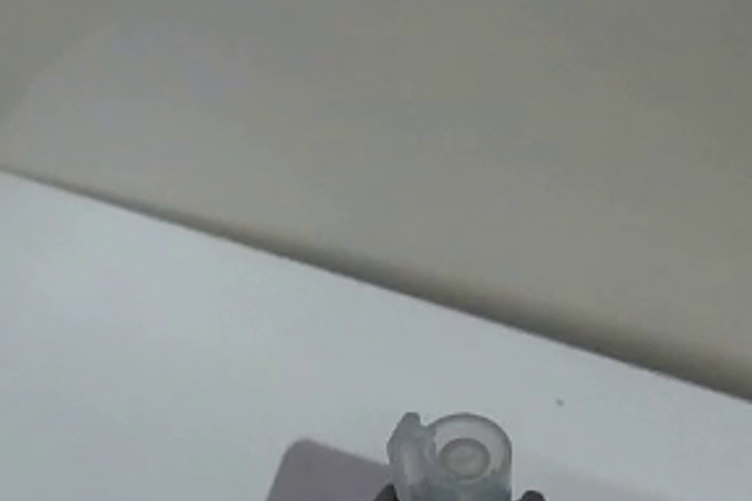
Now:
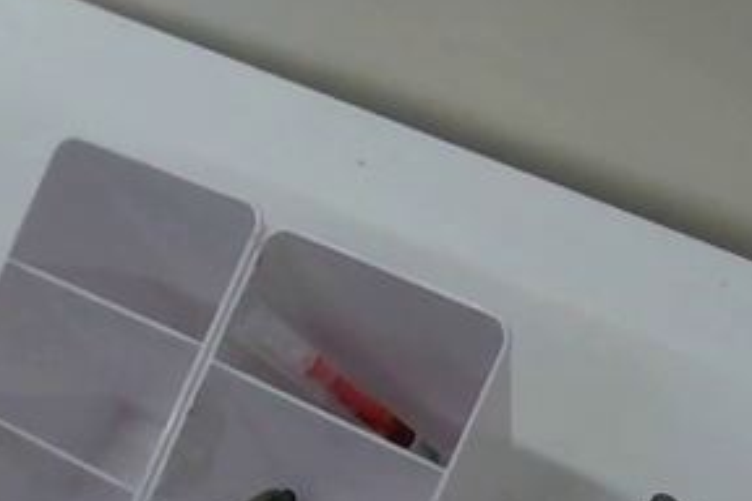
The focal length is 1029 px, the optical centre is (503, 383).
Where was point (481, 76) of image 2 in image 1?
[697, 304]
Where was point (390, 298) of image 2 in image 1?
out of view
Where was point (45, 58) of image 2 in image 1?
[200, 306]
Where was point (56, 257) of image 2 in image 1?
out of view
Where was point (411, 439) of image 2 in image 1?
out of view
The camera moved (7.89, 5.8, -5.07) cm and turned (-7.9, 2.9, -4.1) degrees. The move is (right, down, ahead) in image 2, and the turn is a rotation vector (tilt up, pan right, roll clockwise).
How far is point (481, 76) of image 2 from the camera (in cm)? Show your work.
Match in image 1: (697, 304)
Lens distortion: small
With the camera's turn undone = (697, 304) rotated by (7.9, -2.9, 4.1) degrees = (657, 173)
Disparity in x = 657 - 481 = 176 px
Pixels from centre = 657 - 503 = 154 px
Depth = (focal length × move right - pixels from centre × move ahead) / disparity = (1029 × 7.89 - 154 × (-5.07)) / 176 = (8118.81 - (-780.78)) / 176 = 8899.59 / 176 = 50.6 cm
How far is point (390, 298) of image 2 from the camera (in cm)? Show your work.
Match in image 1: out of view, so can't triangulate
Depth by eye ≈ 34.7 cm
